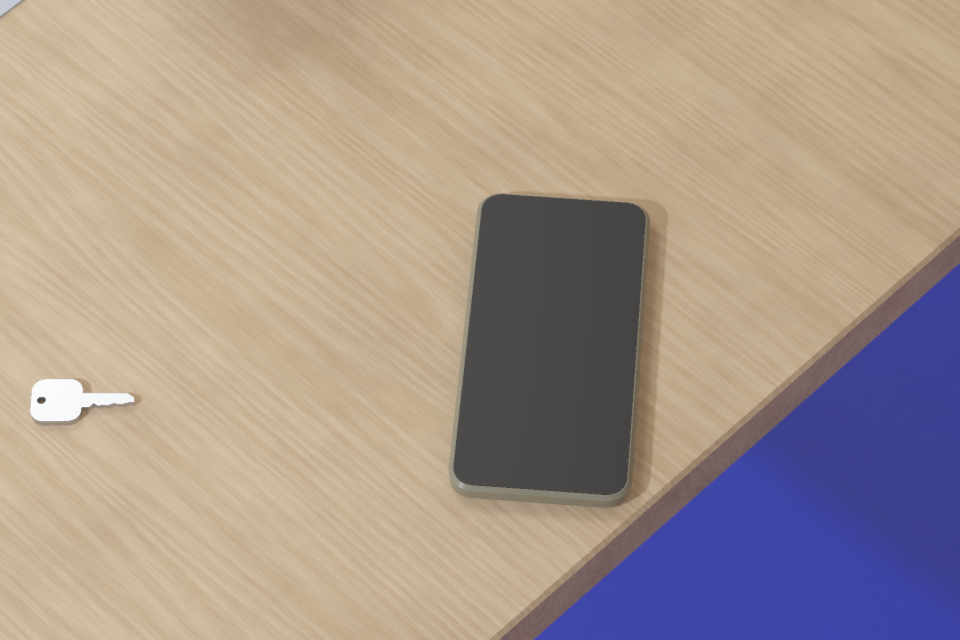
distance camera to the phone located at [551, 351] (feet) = 4.4
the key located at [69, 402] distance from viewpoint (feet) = 4.4
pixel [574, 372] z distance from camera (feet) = 4.4
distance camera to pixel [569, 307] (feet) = 4.5
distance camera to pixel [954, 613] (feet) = 7.1
